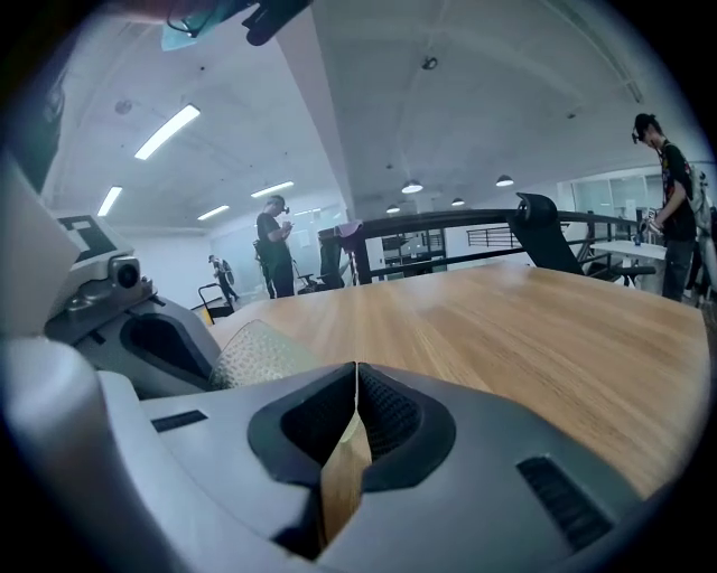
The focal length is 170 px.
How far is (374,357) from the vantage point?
9.12 inches

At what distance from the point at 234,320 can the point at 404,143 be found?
462.8cm

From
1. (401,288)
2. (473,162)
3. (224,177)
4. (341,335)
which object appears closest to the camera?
(341,335)

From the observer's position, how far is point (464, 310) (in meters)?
0.314

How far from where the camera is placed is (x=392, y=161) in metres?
3.922

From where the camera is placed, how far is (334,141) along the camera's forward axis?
1.591 metres

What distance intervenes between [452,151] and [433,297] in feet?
17.252

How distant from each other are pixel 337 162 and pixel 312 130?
5.989 ft

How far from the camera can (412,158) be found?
384.2cm

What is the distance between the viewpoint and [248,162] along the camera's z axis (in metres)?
3.228

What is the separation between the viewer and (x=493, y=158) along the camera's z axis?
343.5 centimetres

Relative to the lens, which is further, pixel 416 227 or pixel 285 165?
pixel 285 165

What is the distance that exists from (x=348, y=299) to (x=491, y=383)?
1.427 feet

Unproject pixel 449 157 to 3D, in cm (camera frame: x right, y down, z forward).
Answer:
(256.2, -357.2, 378.6)

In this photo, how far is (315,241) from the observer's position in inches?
205.18

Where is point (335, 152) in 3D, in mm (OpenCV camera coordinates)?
(-312, -1679, 1843)

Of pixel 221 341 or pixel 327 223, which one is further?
pixel 327 223
